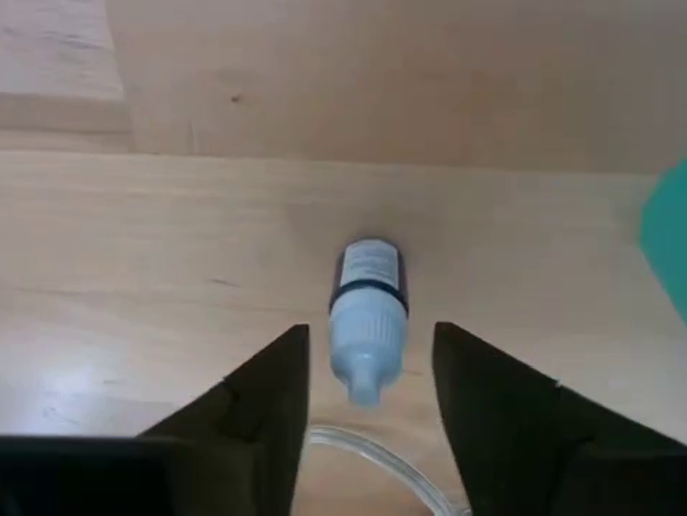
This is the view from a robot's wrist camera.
<question>Is the small white-capped bottle small enough across to fit a 0.03 metres opening?
Options: Yes | No</question>
<answer>Yes</answer>
